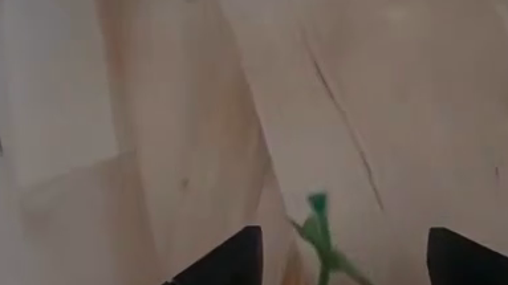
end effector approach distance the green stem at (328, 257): 24mm
